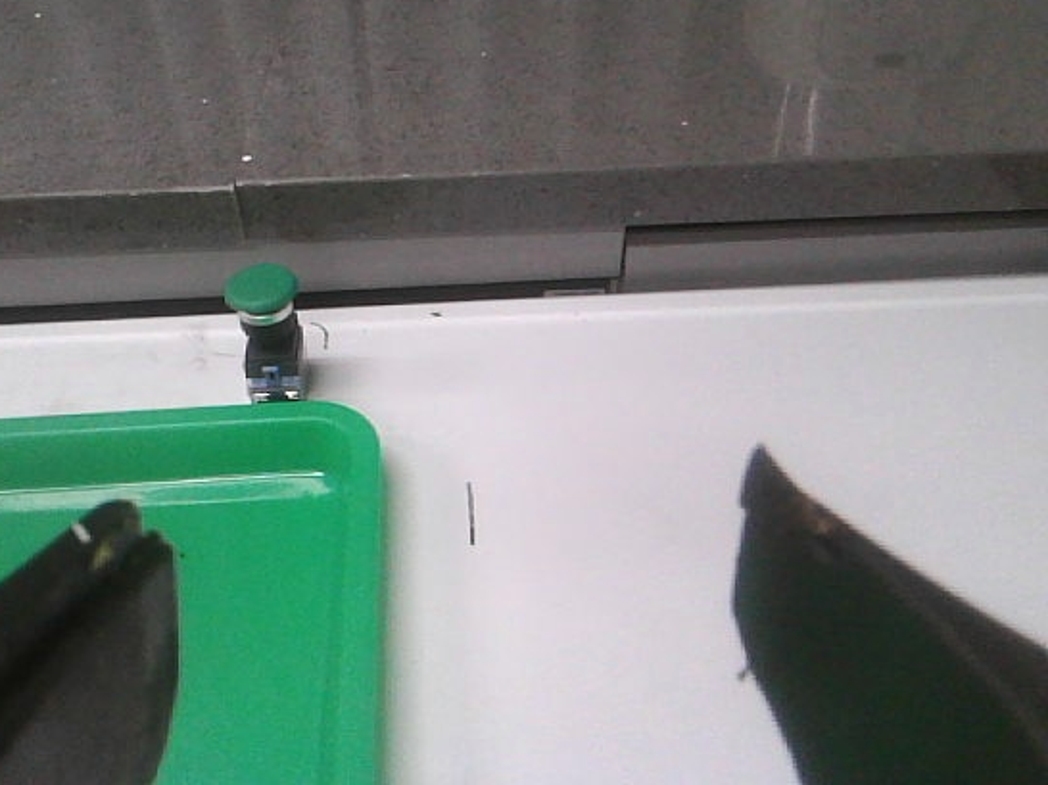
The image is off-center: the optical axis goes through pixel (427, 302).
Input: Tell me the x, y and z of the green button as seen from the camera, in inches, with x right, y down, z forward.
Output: (-3.3, -0.3, 19.3)
